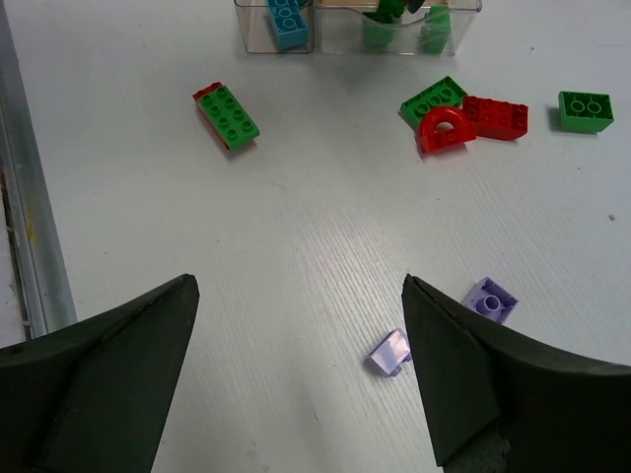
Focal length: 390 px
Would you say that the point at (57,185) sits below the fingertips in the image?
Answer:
No.
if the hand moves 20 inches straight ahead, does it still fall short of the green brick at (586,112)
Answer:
No
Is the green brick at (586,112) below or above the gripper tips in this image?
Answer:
In the image, the green brick at (586,112) is above the gripper tips.
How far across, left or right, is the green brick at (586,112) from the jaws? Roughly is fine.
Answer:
Roughly 27 centimetres right for the green brick at (586,112).
